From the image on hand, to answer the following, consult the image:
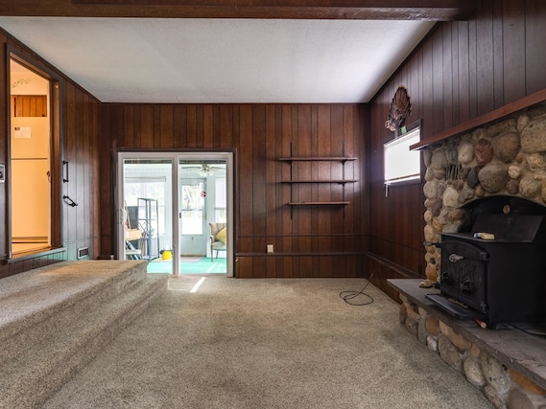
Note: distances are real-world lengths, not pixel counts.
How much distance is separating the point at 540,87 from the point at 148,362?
2974 mm

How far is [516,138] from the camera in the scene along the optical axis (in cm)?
174

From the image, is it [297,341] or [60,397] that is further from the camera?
[297,341]

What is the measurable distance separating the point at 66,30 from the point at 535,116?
3.54m

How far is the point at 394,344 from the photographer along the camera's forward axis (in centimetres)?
244

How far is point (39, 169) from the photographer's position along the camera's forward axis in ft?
11.7

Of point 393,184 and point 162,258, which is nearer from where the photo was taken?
point 393,184

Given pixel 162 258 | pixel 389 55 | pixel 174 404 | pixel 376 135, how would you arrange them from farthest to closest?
1. pixel 162 258
2. pixel 376 135
3. pixel 389 55
4. pixel 174 404

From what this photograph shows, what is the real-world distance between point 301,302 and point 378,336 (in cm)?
106

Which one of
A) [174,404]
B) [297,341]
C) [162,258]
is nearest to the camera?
[174,404]

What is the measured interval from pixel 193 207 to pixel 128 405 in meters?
3.44

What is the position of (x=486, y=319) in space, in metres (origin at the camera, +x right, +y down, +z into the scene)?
(1.20, 0.65, 1.74)

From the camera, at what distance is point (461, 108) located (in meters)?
2.42

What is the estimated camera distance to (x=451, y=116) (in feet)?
8.35

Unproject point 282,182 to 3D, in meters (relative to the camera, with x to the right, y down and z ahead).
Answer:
(0.14, -0.33, 4.61)

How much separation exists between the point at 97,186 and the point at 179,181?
1172 millimetres

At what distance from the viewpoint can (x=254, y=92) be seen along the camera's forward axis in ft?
13.7

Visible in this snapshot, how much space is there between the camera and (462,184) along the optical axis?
221 cm

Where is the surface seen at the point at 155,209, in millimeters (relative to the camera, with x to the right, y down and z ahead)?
(-1888, 77, 4901)

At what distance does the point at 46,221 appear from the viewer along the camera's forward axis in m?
3.56

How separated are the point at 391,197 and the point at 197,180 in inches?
113

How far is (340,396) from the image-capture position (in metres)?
1.78
